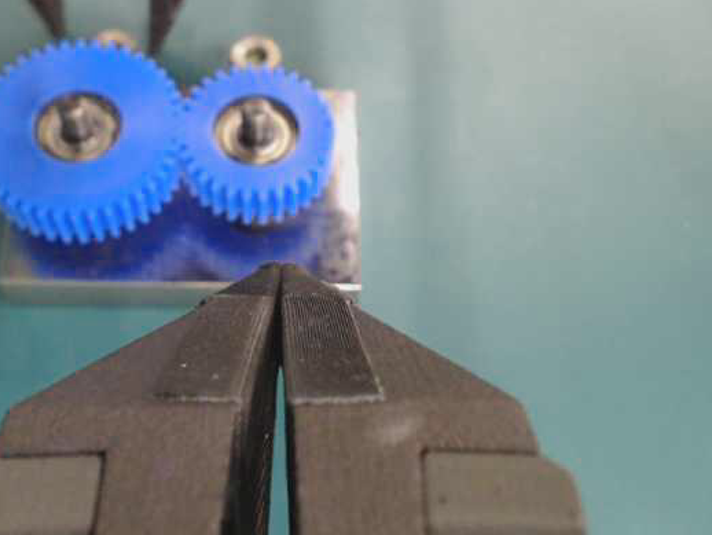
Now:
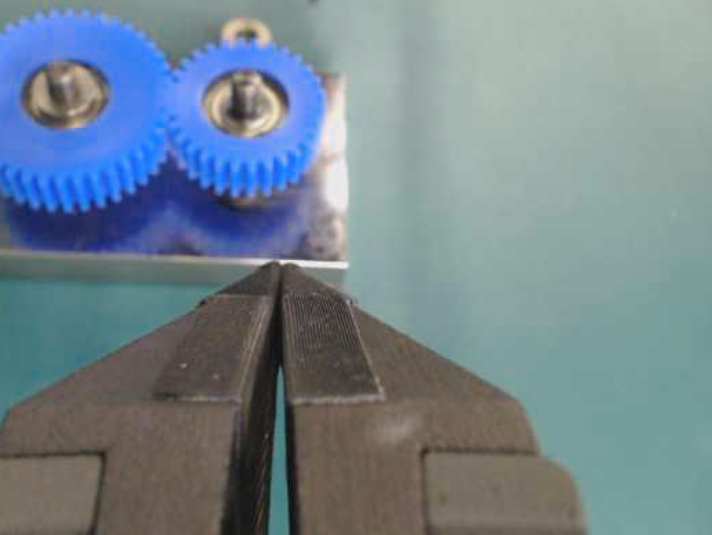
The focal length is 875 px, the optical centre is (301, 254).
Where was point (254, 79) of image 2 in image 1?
[264, 106]
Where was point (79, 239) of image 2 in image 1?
[94, 268]
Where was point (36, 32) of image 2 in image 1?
[46, 64]
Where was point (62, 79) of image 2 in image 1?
[73, 112]
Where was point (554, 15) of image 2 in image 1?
[562, 26]
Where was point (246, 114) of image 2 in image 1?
[257, 141]
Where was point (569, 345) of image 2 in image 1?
[585, 360]
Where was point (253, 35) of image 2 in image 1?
[263, 55]
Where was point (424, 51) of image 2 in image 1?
[432, 66]
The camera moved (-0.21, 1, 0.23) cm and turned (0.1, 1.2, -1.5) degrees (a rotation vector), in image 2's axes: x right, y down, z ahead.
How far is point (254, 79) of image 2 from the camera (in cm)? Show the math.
Match in image 1: (264, 106)
Lens distortion: small
Without the rotation = (264, 106) rotated by (-0.1, -1.2, 1.5) degrees = (250, 106)
Shift in y = 106 - 79 = 27 px
Pixels from centre = 106 - 254 = -148 px
Depth = (focal length * move down - pixels from centre * move ahead) / shift = (875 * 1 - (-148) * 0.23) / 27 = (875 - (-34.04)) / 27 = 909.04 / 27 = 33.7 cm
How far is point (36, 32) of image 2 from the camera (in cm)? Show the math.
Match in image 1: (46, 64)
Lens distortion: small
Without the rotation = (46, 64) rotated by (-0.1, -1.2, 1.5) degrees = (31, 58)
Shift in y = 58 - 32 = 26 px
Pixels from centre = 58 - 254 = -196 px
Depth = (focal length * move down - pixels from centre * move ahead) / shift = (875 * 1 - (-196) * 0.23) / 26 = (875 - (-45.08)) / 26 = 920.08 / 26 = 35.4 cm
